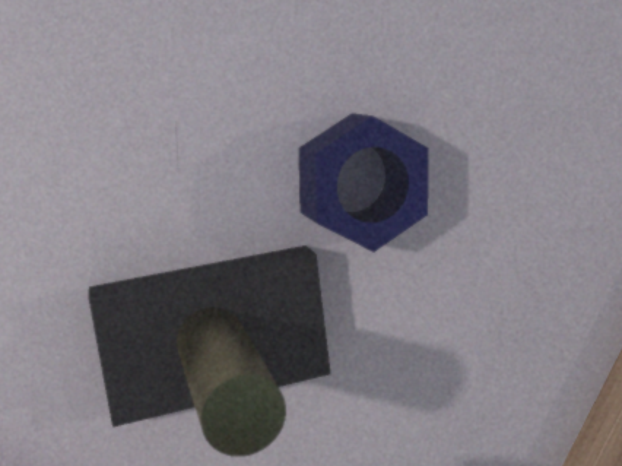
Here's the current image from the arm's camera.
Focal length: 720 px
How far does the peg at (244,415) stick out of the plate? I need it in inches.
1.8
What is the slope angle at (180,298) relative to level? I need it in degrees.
0
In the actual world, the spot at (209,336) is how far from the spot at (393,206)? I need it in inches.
2.5
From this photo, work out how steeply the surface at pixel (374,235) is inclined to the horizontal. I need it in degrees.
0
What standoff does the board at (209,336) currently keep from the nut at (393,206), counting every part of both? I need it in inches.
0.3
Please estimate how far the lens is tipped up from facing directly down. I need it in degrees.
20
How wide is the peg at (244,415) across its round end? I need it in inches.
0.7
